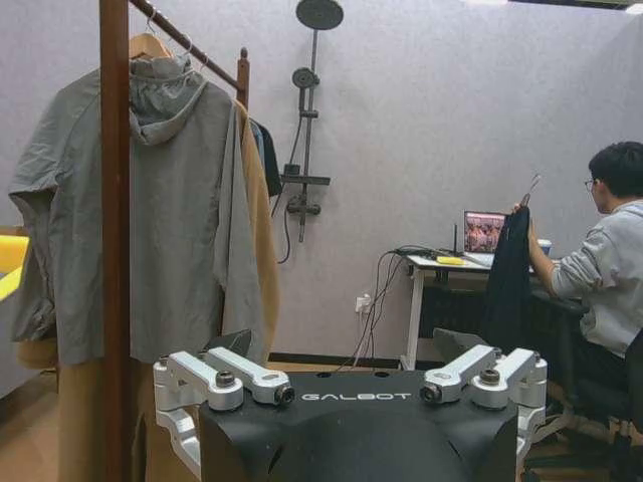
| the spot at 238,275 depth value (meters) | 0.818 |
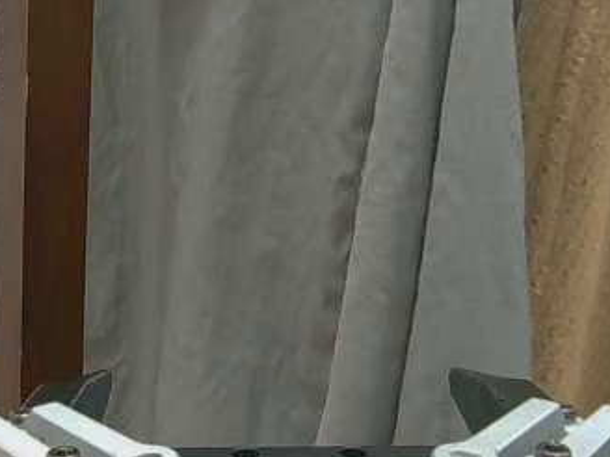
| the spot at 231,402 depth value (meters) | 0.355 |
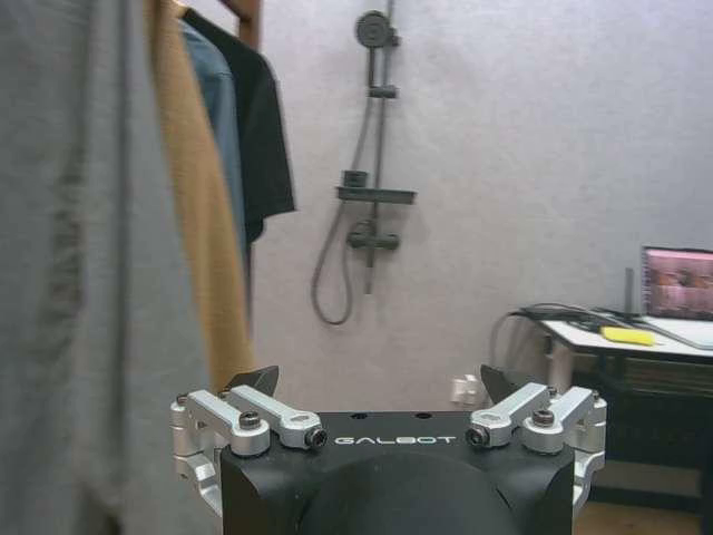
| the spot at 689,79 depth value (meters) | 1.510 |
